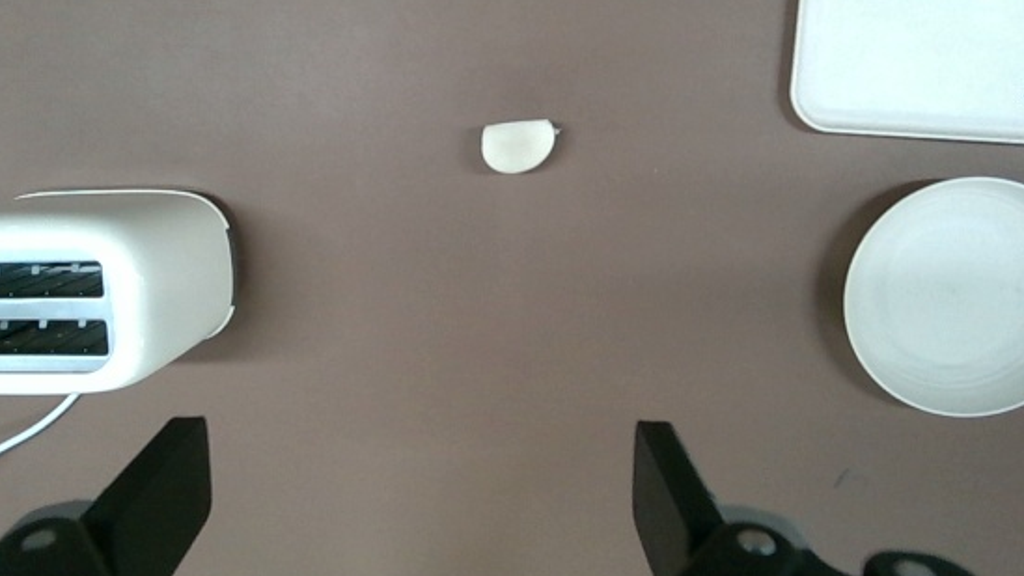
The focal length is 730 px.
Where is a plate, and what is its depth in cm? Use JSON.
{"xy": [952, 280], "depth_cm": 59.6}
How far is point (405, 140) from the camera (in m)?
0.623
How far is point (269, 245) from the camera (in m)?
0.641
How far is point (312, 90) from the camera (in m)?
0.625
